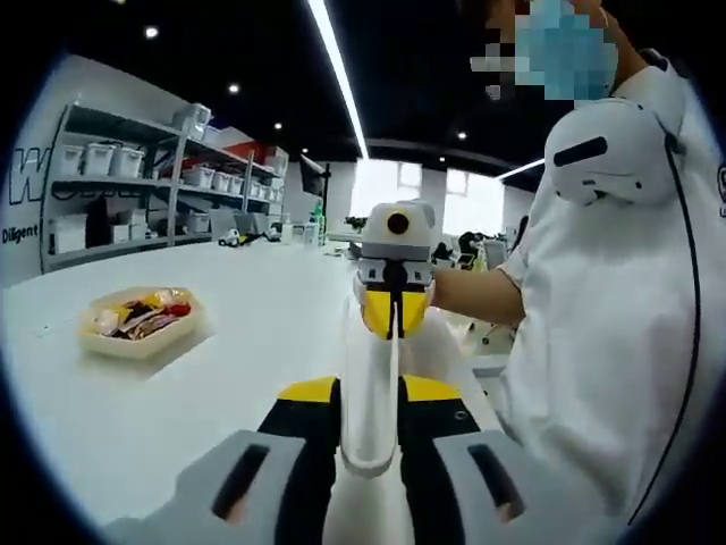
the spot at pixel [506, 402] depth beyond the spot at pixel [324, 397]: 9.0 cm
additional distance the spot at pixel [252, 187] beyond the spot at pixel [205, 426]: 325.6 cm
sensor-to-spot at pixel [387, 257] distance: 27.0 cm
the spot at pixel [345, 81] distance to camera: 211.1 cm
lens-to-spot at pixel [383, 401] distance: 18.8 cm
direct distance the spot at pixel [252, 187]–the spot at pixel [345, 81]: 221.0 cm
